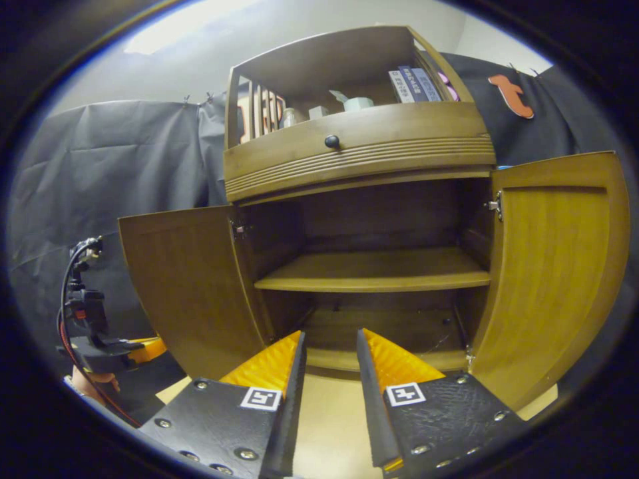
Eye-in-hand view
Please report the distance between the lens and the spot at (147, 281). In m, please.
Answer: 0.262 m.
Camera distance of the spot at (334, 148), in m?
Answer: 0.313 m.
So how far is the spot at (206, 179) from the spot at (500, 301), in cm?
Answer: 103.7 cm.
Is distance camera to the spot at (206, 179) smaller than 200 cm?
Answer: Yes.
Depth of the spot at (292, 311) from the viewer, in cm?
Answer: 64.0 cm.
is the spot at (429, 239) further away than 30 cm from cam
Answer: Yes.
